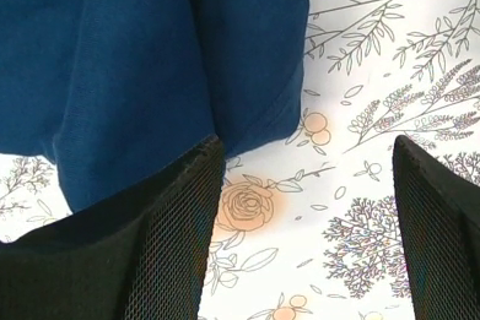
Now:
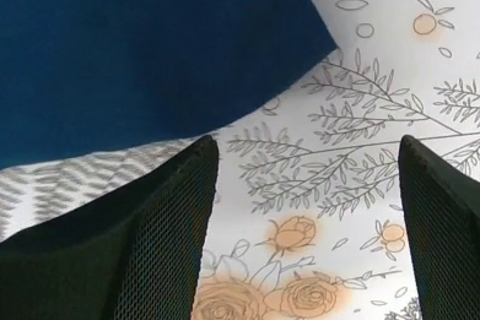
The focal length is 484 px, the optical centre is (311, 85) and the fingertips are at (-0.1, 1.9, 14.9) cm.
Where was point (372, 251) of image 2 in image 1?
[299, 146]
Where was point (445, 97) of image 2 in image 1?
out of view
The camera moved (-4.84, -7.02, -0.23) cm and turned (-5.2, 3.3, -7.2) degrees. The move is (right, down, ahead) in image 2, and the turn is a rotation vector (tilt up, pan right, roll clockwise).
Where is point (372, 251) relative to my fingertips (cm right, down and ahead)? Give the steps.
Match in image 1: (299, 146)
Lens distortion: small
Without the rotation = (299, 146) rotated by (5.2, -3.3, 7.2) degrees = (266, 98)
Parallax in y = 98 − 251 = -153 px
Pixels from centre = 98 − 85 = 13 px
Depth = (focal length × move down − pixels from centre × move ahead) ÷ parallax = (484 × (-7.02) − 13 × (-0.23)) ÷ (-153) = (-3397.68 − (-2.99)) ÷ (-153) = -3394.69 ÷ (-153) = 22.2 cm
Right of the camera = (x − centre x) × depth ÷ focal length = (372 − 311) × 22.2 ÷ 484 = 2.8 cm
Down from the camera = (y − centre y) × depth ÷ focal length = (251 − 85) × 22.2 ÷ 484 = 7.6 cm
Offset = (right, down, depth) − fingertips = (2.8, 7.6, 22.2) − (-0.1, 1.9, 14.9) = (2.9, 5.7, 7.3) cm
Would the fingertips close on that exact spot? no
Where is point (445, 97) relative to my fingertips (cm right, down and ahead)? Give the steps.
Match in image 1: out of view, so can't triangulate
Estimated depth ≈ 19.2 cm
Right of the camera = (x − centre x) × depth ÷ focal length = (445 − 311) × 19.2 ÷ 484 = 5.3 cm
Down from the camera = (y − centre y) × depth ÷ focal length = (97 − 85) × 19.2 ÷ 484 = 0.5 cm
Offset = (right, down, depth) − fingertips = (5.3, 0.5, 19.2) − (-0.1, 1.9, 14.9) = (5.4, -1.4, 4.3) cm
Would the fingertips close on that exact spot? no
